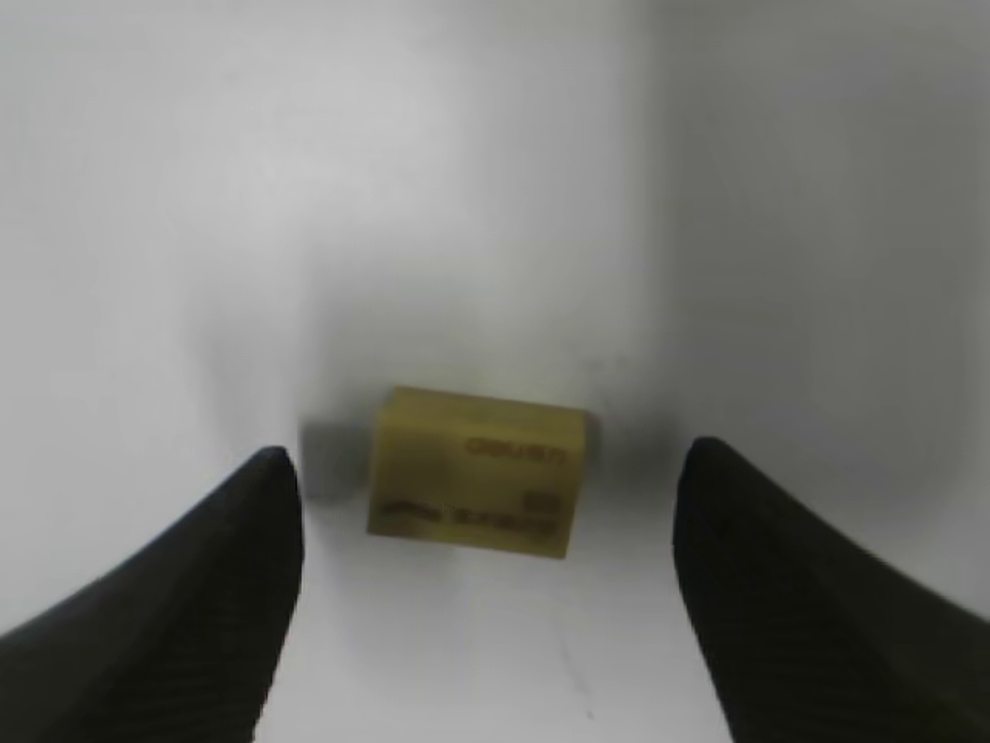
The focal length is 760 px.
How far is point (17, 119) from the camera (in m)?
0.104
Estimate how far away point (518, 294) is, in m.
0.110
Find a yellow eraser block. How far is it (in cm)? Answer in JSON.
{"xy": [469, 471], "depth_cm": 10.9}
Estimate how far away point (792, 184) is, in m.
0.103
